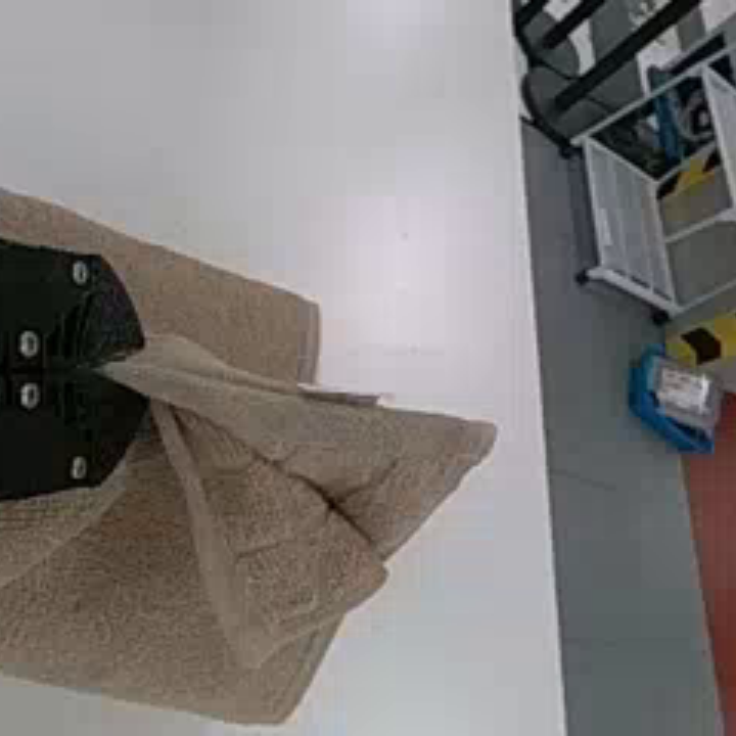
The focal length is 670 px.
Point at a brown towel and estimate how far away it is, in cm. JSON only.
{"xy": [157, 590], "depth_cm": 27.4}
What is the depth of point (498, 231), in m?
0.549
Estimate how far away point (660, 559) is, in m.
1.869
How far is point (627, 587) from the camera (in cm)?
174.7
